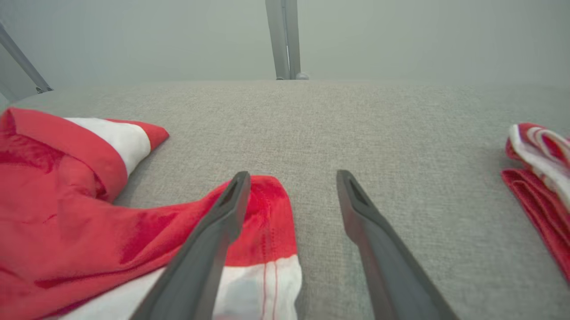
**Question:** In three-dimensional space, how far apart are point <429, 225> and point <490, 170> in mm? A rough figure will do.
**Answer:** 77 mm

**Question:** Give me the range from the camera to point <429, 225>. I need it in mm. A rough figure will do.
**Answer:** 135 mm

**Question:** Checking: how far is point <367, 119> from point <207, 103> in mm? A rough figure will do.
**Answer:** 187 mm

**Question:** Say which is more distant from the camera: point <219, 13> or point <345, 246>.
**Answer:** point <219, 13>

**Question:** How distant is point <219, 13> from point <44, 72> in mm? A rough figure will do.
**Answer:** 739 mm

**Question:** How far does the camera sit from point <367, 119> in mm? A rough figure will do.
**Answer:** 215 mm

